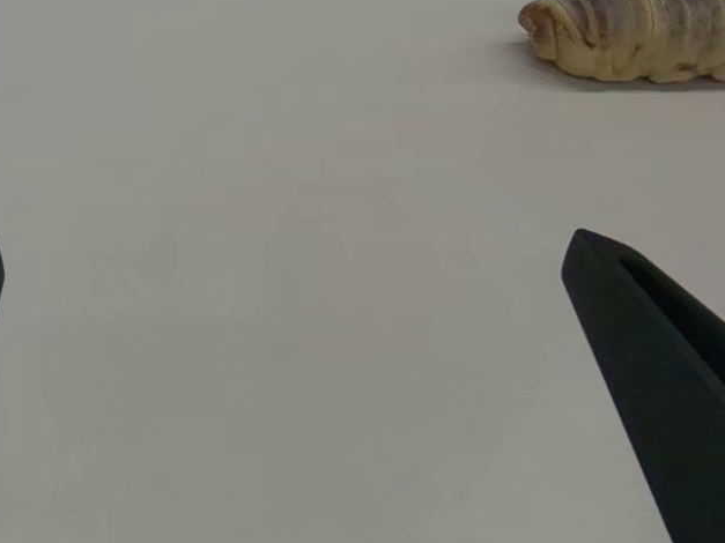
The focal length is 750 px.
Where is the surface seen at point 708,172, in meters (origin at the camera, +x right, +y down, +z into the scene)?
(0.164, -0.048, 0.399)

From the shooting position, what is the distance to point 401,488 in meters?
0.245

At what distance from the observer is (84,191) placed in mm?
332

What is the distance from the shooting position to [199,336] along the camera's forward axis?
27.9cm

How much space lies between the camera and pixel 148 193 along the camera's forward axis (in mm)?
337

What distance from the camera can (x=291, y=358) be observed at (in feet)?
0.910

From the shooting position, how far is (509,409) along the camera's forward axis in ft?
0.893

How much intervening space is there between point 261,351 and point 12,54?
0.275m

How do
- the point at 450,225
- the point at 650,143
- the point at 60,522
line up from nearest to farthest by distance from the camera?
the point at 60,522
the point at 450,225
the point at 650,143

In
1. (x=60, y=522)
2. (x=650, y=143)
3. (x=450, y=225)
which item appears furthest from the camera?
(x=650, y=143)

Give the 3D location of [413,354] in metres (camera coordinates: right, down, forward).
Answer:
(0.017, 0.031, 0.285)

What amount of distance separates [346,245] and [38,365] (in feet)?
0.453

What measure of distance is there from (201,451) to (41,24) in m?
0.337

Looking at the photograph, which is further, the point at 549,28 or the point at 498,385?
the point at 549,28

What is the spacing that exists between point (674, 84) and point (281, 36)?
0.231 metres

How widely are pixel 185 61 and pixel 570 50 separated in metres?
0.218

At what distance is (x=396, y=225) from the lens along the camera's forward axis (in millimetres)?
340

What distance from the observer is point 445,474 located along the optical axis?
0.250 m

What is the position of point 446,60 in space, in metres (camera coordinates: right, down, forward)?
(0.048, -0.127, 0.467)

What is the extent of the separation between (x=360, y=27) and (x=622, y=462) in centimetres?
32.8

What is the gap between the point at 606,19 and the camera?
43.1cm

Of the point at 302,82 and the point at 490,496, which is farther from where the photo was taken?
the point at 302,82
